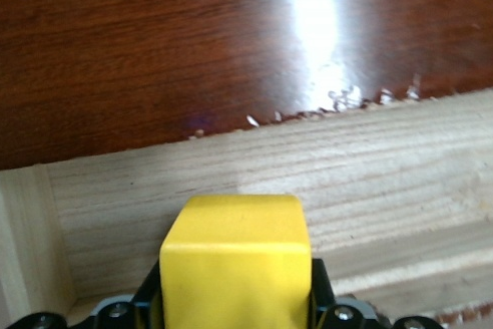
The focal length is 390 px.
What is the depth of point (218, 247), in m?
0.129
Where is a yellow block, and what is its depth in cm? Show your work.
Pixel: (236, 251)
Edges: (161, 284), (310, 284)
Apparent size = 310 − 161 = 149 px
Actual size ≈ 4.9 cm
Depth = focal length × actual size / apparent size = 390 × 4.9 / 149 = 12.8 cm
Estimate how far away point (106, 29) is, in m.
0.140
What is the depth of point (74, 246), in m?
0.230
